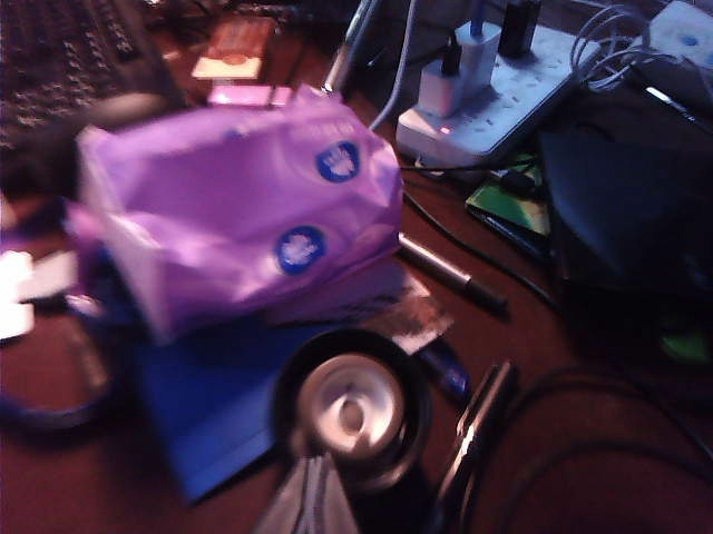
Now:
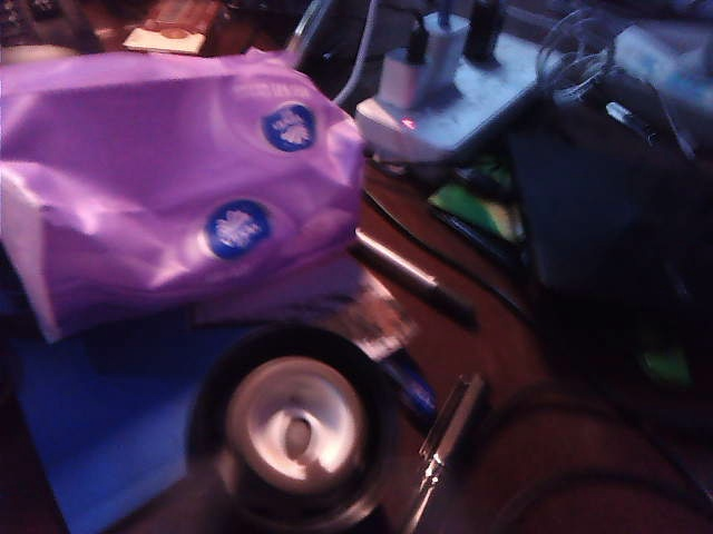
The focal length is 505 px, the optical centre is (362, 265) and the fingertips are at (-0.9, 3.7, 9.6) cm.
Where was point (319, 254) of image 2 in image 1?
[367, 262]
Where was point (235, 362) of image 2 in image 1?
[302, 360]
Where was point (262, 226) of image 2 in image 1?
[318, 245]
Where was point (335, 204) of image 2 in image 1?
[379, 220]
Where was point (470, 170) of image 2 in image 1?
[505, 171]
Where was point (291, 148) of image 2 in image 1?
[339, 180]
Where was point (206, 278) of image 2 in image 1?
[276, 291]
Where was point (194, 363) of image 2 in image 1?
[270, 356]
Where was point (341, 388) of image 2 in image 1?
[385, 379]
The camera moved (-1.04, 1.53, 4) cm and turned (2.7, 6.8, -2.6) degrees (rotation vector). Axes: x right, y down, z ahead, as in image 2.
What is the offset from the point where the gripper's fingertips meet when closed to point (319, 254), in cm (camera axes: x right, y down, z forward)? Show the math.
In image 1: (367, 262)
Lens distortion: small
With the camera's turn undone = (367, 262) rotated by (-2.7, -6.8, 2.6) degrees = (306, 285)
Disparity in y = 285 − 254 = 31 px
Pixels from centre = 285 − 265 = 20 px
Depth = (focal length × move down − pixels from centre × move ahead) ÷ disparity = (505 × 1.53 − 20 × 4) ÷ 31 = (772.65 − 80) ÷ 31 = 692.65 ÷ 31 = 22.3 cm
Right of the camera = (x − centre x) × depth ÷ focal length = (319 − 362) × 22.3 ÷ 505 = -1.9 cm
Down from the camera = (y − centre y) × depth ÷ focal length = (254 − 265) × 22.3 ÷ 505 = -0.5 cm
From the fingertips = (right, down, depth) − fingertips = (-1.9, -0.5, 22.3) − (-0.9, 3.7, 9.6) = (-1.0, -4.2, 12.7) cm
Would the fingertips close on that exact spot? no
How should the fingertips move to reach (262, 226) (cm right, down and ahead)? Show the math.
In image 1: (318, 245)
Lens distortion: small
With the camera's turn undone = (318, 245) rotated by (-2.7, -6.8, 2.6) degrees = (257, 265)
Disparity in y = 265 − 226 = 39 px
Pixels from centre = 265 − 265 = 0 px
Depth = (focal length × move down − pixels from centre × move ahead) ÷ disparity = (505 × 1.53 − 0 × 4) ÷ 39 = (772.65 − 0) ÷ 39 = 772.65 ÷ 39 = 19.8 cm
Right of the camera = (x − centre x) × depth ÷ focal length = (262 − 362) × 19.8 ÷ 505 = -3.9 cm
Down from the camera = (y − centre y) × depth ÷ focal length = (226 − 265) × 19.8 ÷ 505 = -1.5 cm
From the fingertips = (right, down, depth) − fingertips = (-3.9, -1.5, 19.8) − (-0.9, 3.7, 9.6) = (-3.0, -5.2, 10.2) cm
Would the fingertips close on that exact spot? no
